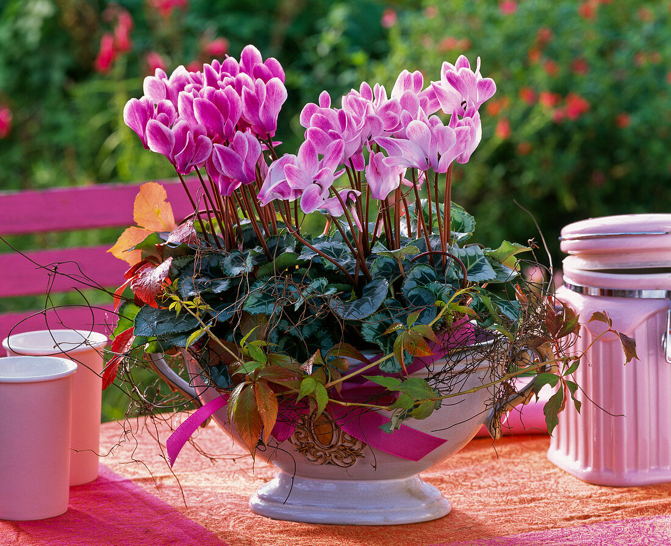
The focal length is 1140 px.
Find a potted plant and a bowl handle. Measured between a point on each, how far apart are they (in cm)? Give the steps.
Potted plant: pixel (337, 287), depth ≈ 108.4 cm
Bowl handle: pixel (522, 392), depth ≈ 115.0 cm
Difference in the image plane ≈ 21.6 cm
Depth difference = 115.0 − 108.4 = 6.6 cm
Distance = √(difference in the image plane² + depth difference²) = √(21.6² + 6.6²) = 22.6 cm
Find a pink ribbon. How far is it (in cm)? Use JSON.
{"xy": [348, 416], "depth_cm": 107.5}
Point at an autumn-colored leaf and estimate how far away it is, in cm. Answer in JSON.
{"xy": [247, 418], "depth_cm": 101.6}
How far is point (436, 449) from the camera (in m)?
1.11
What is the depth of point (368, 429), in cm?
108.0
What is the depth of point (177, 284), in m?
1.10
